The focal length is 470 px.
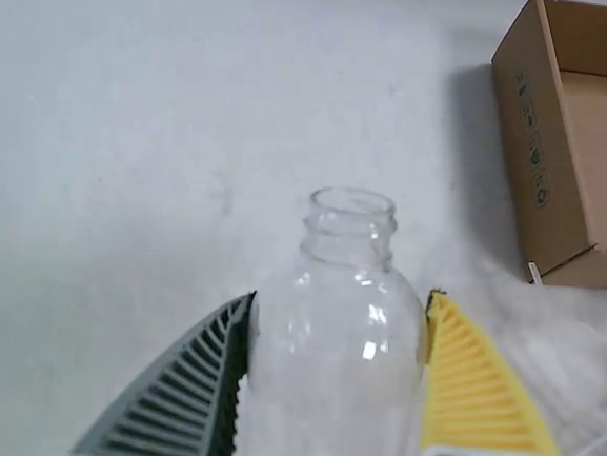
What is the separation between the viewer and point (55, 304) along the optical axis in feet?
0.712

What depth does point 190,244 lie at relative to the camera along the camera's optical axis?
0.237m

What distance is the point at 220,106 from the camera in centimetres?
28.0

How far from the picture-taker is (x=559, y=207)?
0.225 meters

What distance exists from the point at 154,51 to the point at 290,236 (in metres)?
0.151

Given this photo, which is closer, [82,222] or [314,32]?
[82,222]

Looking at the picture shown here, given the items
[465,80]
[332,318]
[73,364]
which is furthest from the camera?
[465,80]

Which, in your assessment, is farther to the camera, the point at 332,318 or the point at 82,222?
the point at 82,222

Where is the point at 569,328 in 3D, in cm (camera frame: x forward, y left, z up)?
(23.4, -13.2, -5.0)

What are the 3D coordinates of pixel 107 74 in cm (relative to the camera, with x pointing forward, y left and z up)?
(28.4, 11.5, 9.0)

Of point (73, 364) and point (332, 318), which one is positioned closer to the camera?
point (332, 318)

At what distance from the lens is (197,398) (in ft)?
0.314

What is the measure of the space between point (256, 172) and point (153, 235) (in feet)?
0.210

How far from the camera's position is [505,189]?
27.1 cm

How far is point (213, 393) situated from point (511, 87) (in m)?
0.257

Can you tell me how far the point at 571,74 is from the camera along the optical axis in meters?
0.322

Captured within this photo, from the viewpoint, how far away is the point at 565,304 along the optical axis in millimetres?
240

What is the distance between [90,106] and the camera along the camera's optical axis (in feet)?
0.892

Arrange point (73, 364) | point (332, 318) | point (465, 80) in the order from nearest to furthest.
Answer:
point (332, 318) < point (73, 364) < point (465, 80)

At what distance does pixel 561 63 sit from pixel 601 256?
17.1 cm

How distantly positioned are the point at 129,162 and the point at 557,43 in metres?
0.269

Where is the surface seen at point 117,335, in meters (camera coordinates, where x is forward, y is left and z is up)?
(0.213, 0.083, -0.048)

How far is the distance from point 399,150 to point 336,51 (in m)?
0.085
